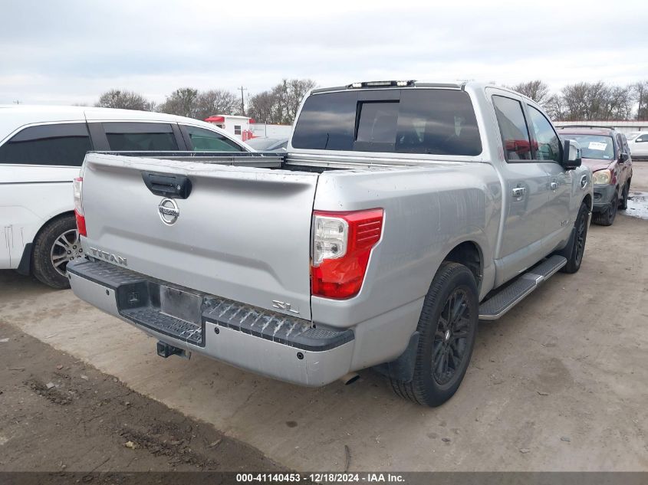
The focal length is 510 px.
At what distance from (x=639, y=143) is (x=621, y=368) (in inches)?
1052

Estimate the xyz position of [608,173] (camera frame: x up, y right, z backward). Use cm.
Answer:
(122, 503, -906)

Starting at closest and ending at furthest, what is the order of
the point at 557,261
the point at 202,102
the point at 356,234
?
1. the point at 356,234
2. the point at 557,261
3. the point at 202,102

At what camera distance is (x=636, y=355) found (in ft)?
13.0

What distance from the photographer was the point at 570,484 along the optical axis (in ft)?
8.31

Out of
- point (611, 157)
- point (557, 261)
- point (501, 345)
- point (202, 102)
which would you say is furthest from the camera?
point (202, 102)

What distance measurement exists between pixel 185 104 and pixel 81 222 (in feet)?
188

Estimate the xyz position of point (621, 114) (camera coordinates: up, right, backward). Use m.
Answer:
(15.76, 36.63, -63.16)

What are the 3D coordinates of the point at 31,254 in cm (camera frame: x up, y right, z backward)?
(-12, -290, -507)

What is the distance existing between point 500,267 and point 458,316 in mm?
736

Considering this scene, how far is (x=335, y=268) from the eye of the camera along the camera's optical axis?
218 cm

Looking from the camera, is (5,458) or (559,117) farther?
(559,117)

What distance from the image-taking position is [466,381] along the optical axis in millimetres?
3547

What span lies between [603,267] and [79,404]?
6109 mm

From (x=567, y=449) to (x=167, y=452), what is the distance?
7.09 feet

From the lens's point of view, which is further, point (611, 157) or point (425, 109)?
point (611, 157)

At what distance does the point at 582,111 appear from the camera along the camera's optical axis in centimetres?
6228

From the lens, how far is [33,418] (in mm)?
3059

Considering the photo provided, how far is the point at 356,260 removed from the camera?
7.23 ft

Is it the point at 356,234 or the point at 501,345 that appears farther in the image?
the point at 501,345

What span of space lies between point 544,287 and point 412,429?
11.1ft

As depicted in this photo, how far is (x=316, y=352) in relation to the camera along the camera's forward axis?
217 centimetres

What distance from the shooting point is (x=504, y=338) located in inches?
169
